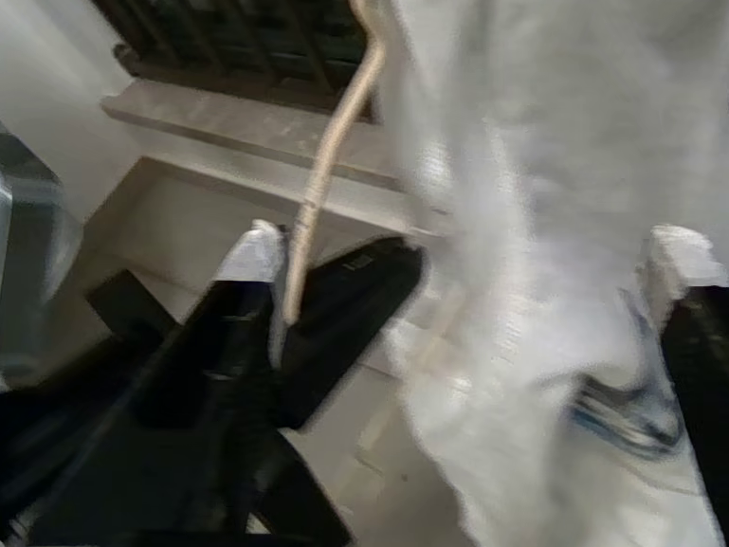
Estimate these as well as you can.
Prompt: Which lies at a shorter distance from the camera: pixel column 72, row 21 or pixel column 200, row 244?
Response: pixel column 72, row 21

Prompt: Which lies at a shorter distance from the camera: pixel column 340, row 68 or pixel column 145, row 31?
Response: pixel column 340, row 68

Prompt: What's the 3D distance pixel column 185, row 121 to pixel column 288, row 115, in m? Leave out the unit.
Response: 0.25

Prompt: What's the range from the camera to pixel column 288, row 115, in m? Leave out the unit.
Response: 1.16

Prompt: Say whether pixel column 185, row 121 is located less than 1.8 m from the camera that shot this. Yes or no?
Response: yes

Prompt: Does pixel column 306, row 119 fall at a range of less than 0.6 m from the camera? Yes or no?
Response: no

